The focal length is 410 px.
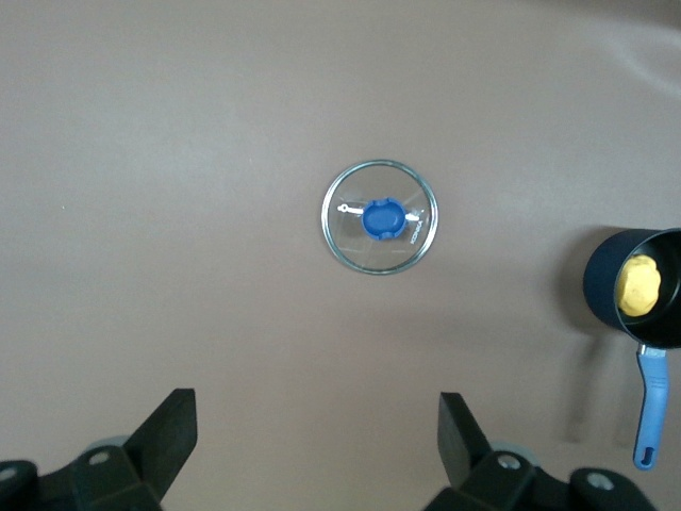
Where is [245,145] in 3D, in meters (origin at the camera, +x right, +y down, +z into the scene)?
(-0.145, -0.169, 0.608)

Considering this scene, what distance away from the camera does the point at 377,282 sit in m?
0.634

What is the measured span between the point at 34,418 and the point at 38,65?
53.4 cm

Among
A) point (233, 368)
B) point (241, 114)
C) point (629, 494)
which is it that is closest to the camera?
point (629, 494)

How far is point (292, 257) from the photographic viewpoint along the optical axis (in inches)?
24.66

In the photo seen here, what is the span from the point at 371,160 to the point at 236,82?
227 mm

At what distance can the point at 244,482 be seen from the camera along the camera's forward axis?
662mm

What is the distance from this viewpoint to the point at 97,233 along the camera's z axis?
24.21 inches

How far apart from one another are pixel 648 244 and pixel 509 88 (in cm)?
31.5

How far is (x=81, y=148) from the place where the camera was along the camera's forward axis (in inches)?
23.68

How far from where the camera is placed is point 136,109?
598mm

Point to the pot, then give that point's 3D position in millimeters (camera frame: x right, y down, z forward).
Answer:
(601, 293), at (373, 48, 592)

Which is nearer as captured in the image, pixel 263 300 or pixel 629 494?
pixel 629 494

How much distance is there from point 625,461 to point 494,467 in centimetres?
76.5

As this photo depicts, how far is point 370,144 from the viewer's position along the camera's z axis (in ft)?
2.009

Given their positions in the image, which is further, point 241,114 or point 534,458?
point 534,458

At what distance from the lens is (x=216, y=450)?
2.150 ft

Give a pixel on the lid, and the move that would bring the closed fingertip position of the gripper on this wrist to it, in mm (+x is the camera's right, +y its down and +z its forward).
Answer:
[379,217], offset (60, -122, 414)

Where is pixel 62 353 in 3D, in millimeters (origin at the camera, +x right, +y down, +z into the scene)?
(-436, 145, 633)

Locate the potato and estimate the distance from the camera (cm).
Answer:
[641, 289], 59.5 cm
